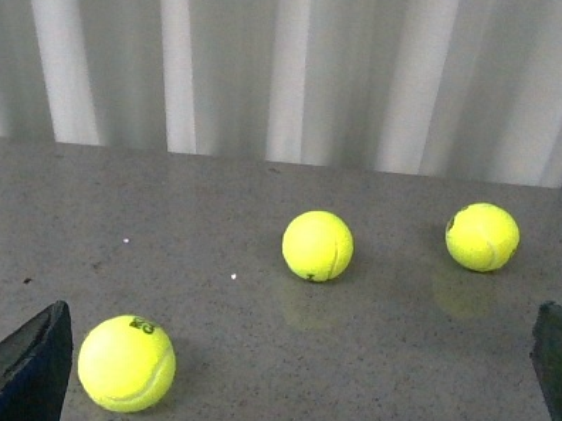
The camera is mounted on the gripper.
[request] Distance of pixel (x=151, y=55) from the lens? Roughly is fine.
[reply] roughly 70 centimetres
[request] Depth reading at pixel (x=171, y=294)? Roughly is fine.
[reply] roughly 52 centimetres
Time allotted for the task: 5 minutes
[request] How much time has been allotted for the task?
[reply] 5 minutes
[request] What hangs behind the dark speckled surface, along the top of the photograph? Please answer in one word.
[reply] Curtain
[request] What's farther from the viewpoint: the white pleated curtain at (x=220, y=2) or pixel (x=27, y=282)?
[reply] the white pleated curtain at (x=220, y=2)
[request] Pixel (x=102, y=61): less than 40 centimetres from camera? True or false?
[reply] false
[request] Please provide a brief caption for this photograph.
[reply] Yellow balls on a dark surface
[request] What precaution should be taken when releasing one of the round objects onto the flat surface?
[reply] Release it gently so it does not roll
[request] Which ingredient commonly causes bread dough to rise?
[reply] Yeast
